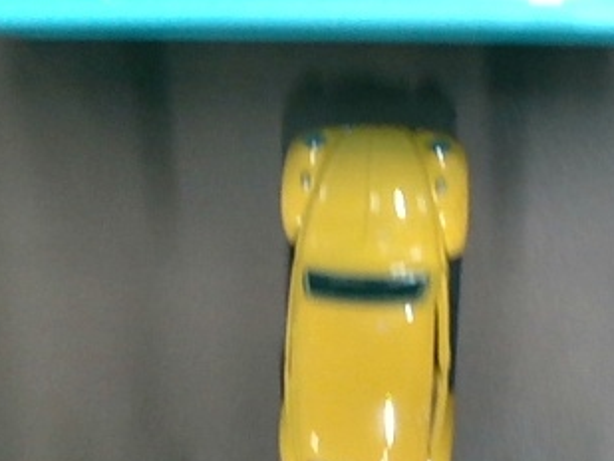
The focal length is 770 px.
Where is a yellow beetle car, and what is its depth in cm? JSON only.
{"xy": [372, 193], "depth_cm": 18.5}
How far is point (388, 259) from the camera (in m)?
0.183
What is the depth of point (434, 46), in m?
0.208
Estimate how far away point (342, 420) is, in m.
0.188
